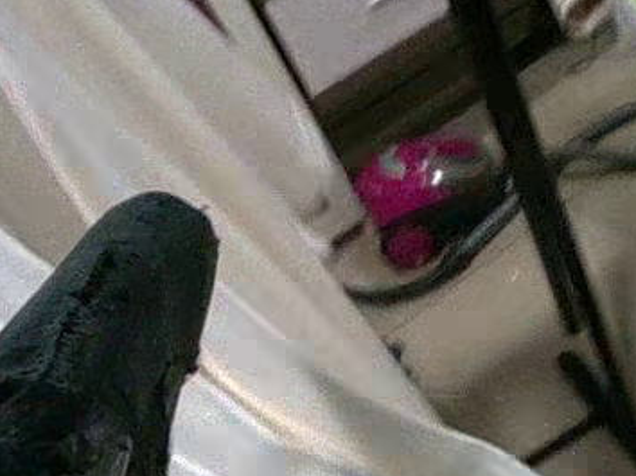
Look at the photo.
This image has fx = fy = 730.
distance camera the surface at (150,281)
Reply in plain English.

Somewhere near 82 mm.

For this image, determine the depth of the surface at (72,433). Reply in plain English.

About 67 mm.

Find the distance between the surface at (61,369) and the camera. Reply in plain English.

Estimated at 67 mm.

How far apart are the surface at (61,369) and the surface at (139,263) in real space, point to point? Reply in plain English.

18 mm or so.

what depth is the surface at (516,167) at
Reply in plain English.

Maybe 720 mm.

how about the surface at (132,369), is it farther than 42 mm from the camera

Yes.

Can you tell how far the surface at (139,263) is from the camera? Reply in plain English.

Around 83 mm.

